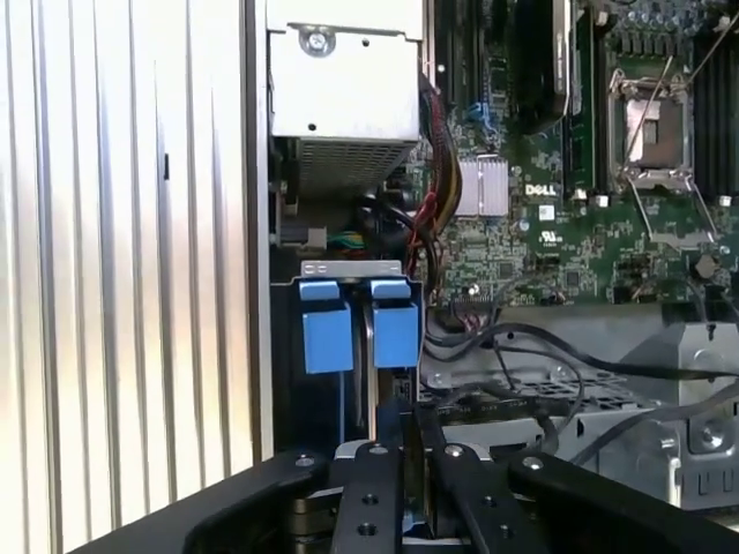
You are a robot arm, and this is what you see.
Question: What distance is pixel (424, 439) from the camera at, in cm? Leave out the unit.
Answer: 11.7

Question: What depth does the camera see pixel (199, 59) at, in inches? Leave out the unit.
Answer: 13.3

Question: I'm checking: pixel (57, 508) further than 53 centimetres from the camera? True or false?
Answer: false

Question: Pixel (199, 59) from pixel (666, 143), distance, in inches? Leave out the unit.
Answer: 15.0

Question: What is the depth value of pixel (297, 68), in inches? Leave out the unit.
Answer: 7.3

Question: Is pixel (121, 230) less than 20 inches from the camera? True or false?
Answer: true

